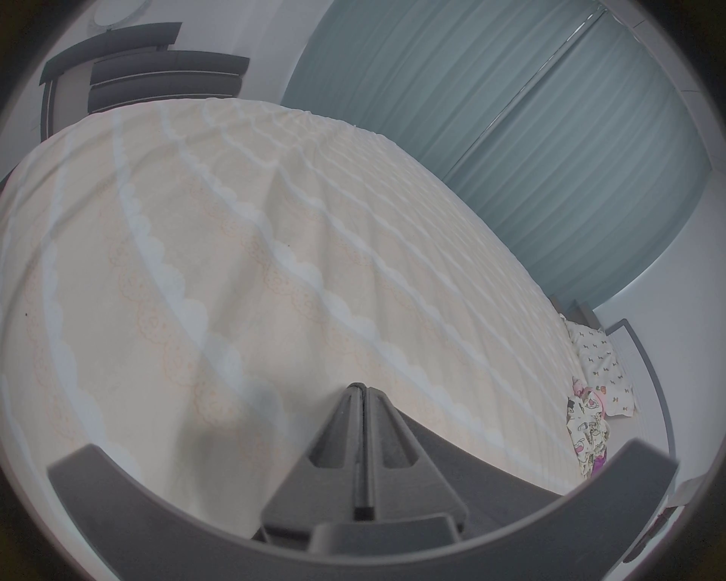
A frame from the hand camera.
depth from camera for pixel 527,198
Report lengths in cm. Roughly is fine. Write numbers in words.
One hundred centimetres.
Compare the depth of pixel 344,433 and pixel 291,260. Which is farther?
Pixel 291,260.
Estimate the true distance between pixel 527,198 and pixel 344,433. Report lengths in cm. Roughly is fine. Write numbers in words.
One hundred sixty-one centimetres.
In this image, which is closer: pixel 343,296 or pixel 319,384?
Pixel 319,384.
